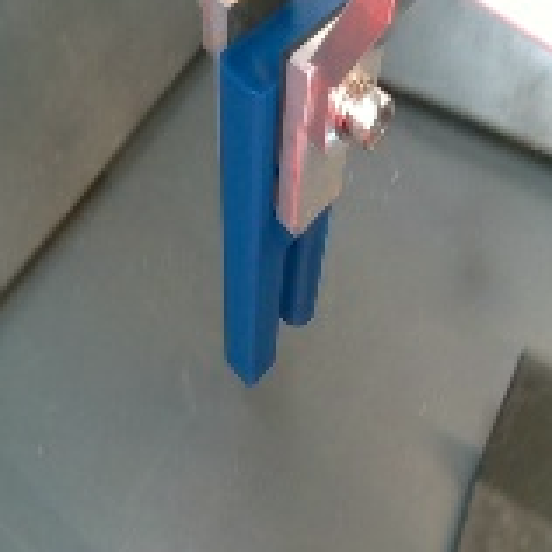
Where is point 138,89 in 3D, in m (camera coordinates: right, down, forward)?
(-0.077, -0.078, 0.301)

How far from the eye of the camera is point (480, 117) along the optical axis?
0.999 ft

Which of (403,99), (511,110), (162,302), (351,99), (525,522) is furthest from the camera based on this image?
(403,99)

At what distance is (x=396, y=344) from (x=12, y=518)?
0.551 feet

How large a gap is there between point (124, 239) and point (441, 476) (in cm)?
16.7

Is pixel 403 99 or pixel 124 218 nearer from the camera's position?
pixel 124 218

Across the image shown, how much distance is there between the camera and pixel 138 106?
30.0 centimetres

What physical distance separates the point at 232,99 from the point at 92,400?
0.456ft

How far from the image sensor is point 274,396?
9.15 inches

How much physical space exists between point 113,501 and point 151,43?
0.635 ft

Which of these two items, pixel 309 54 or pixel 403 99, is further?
pixel 403 99

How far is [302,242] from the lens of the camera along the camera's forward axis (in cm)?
18.8

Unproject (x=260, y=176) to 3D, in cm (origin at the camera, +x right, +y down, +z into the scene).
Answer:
(-0.4, -1.9, 13.8)

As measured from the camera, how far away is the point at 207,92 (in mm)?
326

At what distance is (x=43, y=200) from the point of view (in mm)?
259

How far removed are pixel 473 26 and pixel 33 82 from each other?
231mm

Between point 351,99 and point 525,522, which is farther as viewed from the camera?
point 525,522

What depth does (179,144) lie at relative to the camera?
30.4 centimetres

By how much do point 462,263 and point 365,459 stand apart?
0.308ft

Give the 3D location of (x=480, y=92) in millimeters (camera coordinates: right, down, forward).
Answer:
(110, -75, 304)

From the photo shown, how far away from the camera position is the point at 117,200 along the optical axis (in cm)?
28.3

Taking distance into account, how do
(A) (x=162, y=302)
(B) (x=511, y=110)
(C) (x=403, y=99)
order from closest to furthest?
(A) (x=162, y=302) < (B) (x=511, y=110) < (C) (x=403, y=99)

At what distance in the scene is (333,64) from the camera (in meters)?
0.115
